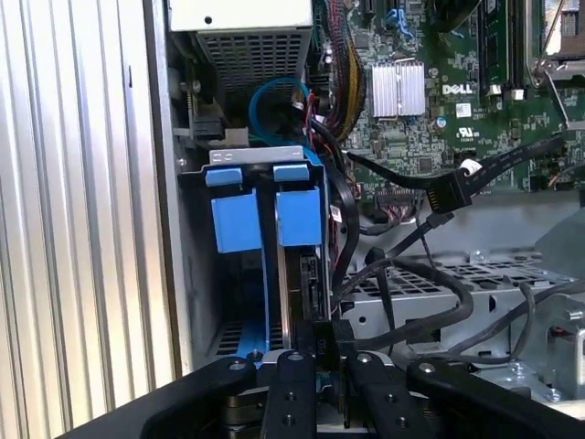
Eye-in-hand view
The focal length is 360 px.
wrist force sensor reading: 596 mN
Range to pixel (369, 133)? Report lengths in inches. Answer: 12.0 inches
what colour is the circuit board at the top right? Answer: the circuit board is green.
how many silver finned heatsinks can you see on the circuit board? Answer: one
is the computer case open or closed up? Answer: open
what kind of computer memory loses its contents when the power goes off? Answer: ram, or volatile memory
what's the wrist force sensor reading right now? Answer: the wrist force sensor reads 596 mN.
